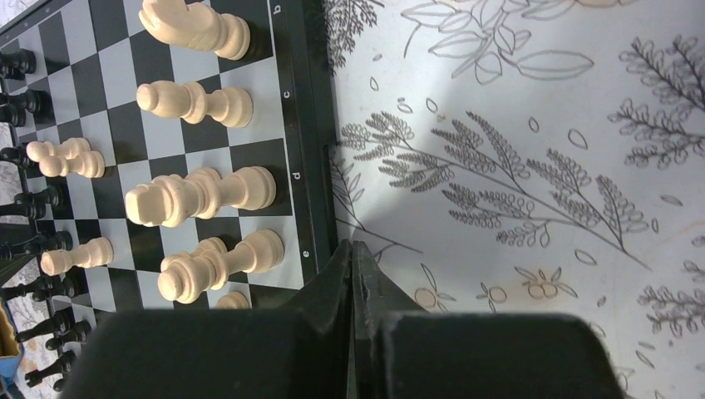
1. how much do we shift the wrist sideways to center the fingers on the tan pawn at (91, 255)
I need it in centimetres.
17 left
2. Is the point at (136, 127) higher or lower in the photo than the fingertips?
higher
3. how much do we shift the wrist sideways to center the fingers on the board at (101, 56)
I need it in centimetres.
14 left
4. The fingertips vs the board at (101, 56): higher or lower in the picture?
lower
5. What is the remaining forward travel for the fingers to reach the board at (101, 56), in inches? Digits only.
4
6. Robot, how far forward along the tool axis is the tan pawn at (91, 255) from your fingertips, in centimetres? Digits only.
4
